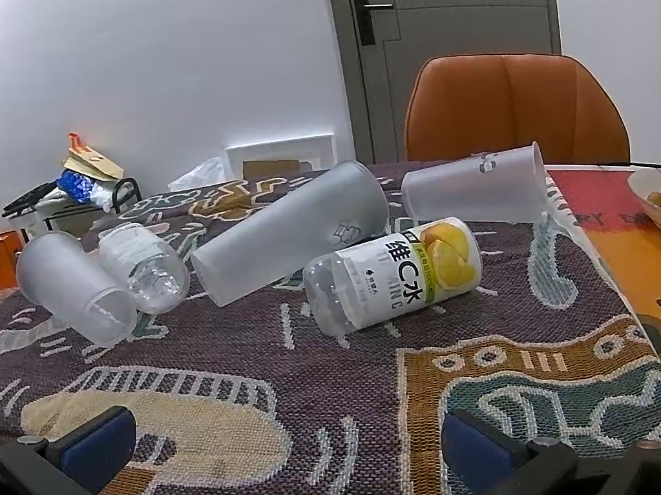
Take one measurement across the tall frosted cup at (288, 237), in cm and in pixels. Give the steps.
Real size: about 18.8 cm
Opposite edges: (202, 285), (381, 187)
Apparent size = sqrt((381 - 202)^2 + (285 - 187)^2) = 204 px
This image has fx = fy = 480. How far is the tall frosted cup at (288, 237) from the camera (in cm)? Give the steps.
Distance = focal length * real size / apparent size = 480 * 18.8 / 204 = 44.2 cm
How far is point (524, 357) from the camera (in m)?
0.29
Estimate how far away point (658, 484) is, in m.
0.06
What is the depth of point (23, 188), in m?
2.20
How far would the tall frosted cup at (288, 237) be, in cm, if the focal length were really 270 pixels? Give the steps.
Distance = focal length * real size / apparent size = 270 * 18.8 / 204 = 24.9 cm
